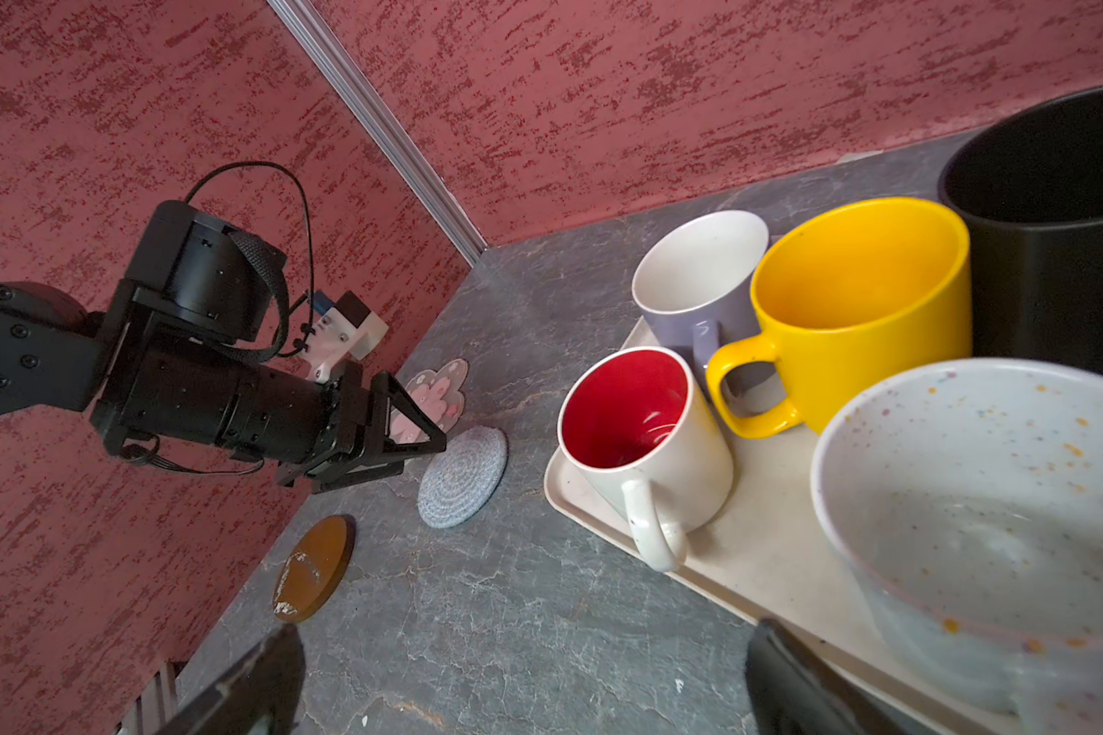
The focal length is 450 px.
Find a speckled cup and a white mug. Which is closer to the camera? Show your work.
Speckled cup: at (991, 478), depth ≈ 18.6 cm
White mug: at (645, 391), depth ≈ 29.7 cm
Depths: 18.6 < 29.7
Closer to the camera: speckled cup
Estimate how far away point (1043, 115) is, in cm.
19.8
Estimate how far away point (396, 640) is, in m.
0.373
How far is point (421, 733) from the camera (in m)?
0.309
